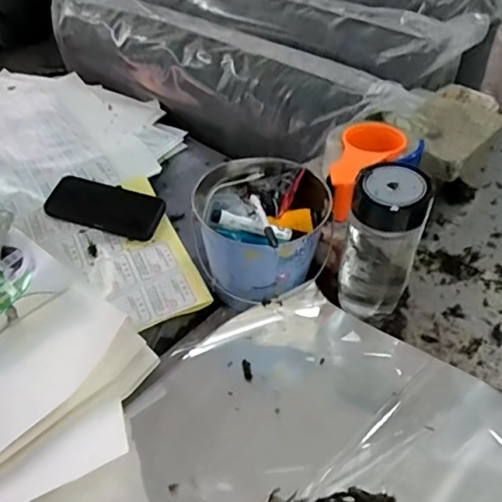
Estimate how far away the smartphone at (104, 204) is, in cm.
75.3
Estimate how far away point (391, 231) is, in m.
0.54
